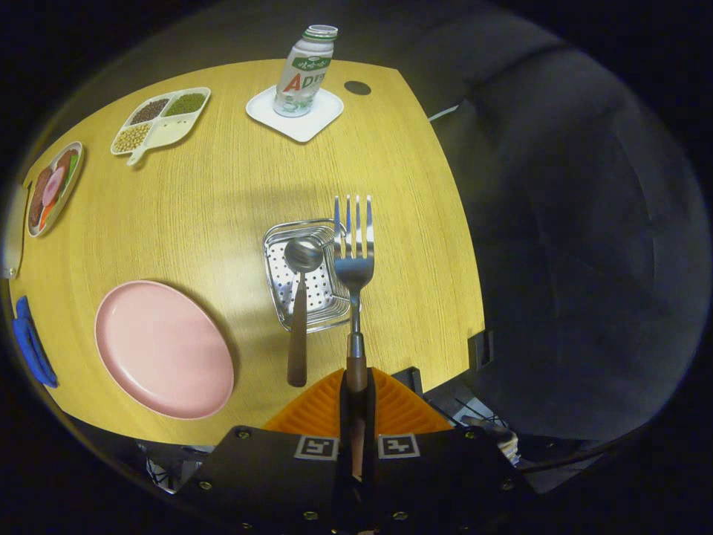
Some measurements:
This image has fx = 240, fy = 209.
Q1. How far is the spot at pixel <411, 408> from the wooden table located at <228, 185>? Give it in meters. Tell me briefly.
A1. About 0.327 m.

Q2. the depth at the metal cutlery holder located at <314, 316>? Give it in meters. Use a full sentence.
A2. The metal cutlery holder located at <314, 316> sits about 0.294 m away.

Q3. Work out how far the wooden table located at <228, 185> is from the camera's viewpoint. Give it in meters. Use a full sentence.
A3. The camera is 0.270 m from the wooden table located at <228, 185>.

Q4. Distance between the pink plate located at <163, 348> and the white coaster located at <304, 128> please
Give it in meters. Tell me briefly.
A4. About 0.397 m, straight-line.

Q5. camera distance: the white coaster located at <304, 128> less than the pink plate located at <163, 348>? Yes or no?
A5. no

